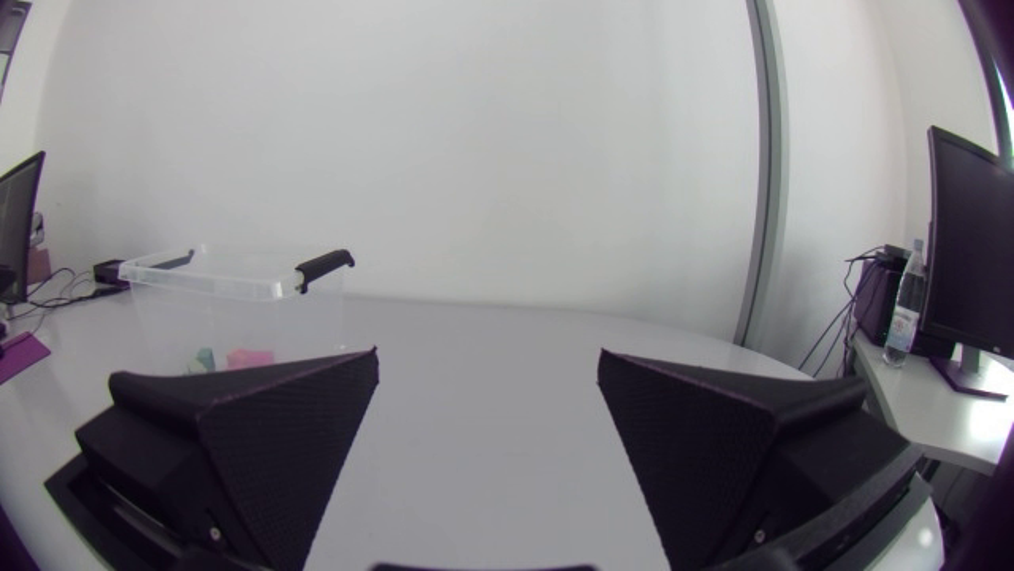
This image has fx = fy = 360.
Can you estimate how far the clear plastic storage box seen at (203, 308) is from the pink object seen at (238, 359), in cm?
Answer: 5.8 centimetres
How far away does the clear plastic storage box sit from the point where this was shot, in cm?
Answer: 25.0 centimetres
